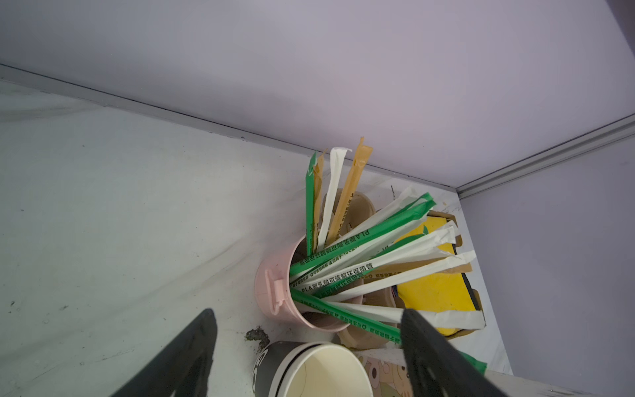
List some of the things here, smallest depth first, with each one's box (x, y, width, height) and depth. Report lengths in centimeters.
1. yellow packet: [308, 152, 17, 103]; 15.8 cm
2. green wrapped straw: [305, 152, 12, 102]; 15.9 cm
3. white paper cup: [253, 341, 119, 56]; 19.0 cm
4. yellow packet: [325, 137, 48, 109]; 19.4 cm
5. green wrapped straw: [291, 289, 196, 86]; 20.1 cm
6. pink cup: [255, 237, 108, 95]; 23.1 cm
7. brown cardboard box: [364, 211, 118, 127]; 23.2 cm
8. green wrapped straw: [313, 227, 114, 71]; 25.6 cm

